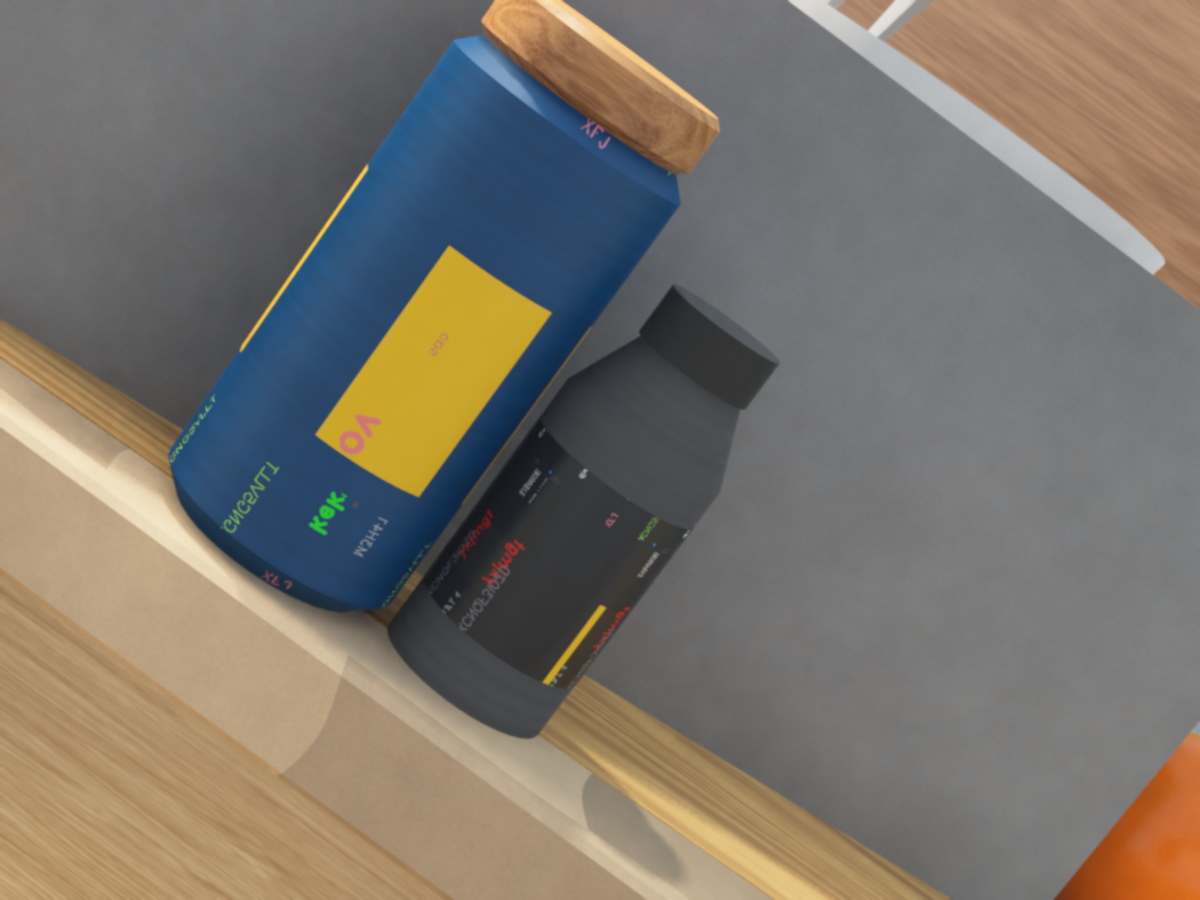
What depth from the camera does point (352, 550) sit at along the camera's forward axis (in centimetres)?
49.2

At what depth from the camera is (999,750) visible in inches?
24.32

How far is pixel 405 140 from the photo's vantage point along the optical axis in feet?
1.587

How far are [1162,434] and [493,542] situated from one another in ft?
0.645

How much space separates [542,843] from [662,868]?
0.032 m

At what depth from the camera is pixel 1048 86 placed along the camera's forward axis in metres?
3.104

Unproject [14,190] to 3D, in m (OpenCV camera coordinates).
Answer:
(-0.137, -0.061, 0.529)

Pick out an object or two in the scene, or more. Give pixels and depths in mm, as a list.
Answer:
- bottle [582, 518]: 495 mm

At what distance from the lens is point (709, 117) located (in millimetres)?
485

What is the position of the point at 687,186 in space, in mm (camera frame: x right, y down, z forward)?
(21, -65, 553)

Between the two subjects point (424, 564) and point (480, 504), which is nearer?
point (480, 504)

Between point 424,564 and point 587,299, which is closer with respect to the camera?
point 587,299

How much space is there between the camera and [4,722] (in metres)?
2.434

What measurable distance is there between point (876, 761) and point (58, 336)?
0.802 feet

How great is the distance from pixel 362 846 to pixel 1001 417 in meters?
2.255

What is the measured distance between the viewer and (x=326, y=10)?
1.726 feet

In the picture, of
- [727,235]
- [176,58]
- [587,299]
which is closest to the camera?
[587,299]

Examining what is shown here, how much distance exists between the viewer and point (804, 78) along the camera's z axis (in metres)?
0.549
